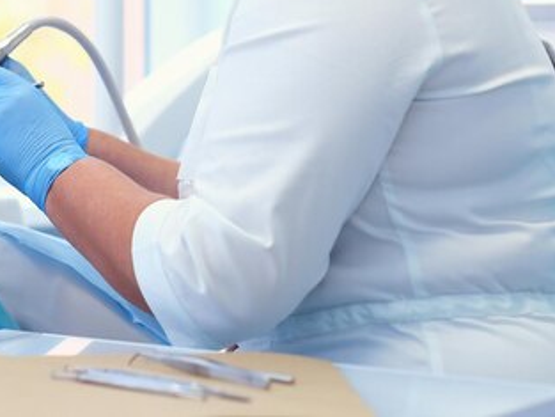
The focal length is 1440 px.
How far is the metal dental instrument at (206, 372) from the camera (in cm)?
108.5
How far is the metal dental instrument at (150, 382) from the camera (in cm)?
105.1
